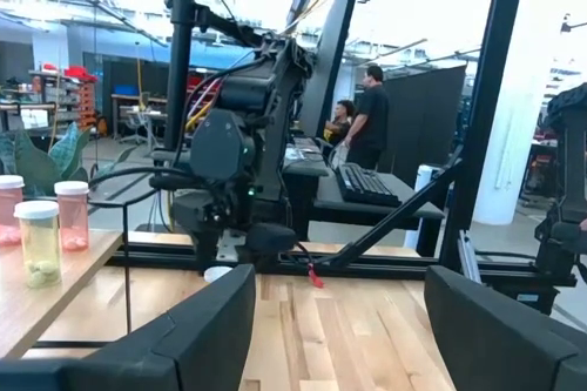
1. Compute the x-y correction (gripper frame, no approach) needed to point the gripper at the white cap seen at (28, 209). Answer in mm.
Left 215 mm and down 35 mm
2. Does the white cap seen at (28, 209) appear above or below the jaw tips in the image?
Above
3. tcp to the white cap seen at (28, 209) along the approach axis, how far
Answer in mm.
Roughly 163 mm
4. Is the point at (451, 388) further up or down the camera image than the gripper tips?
Down
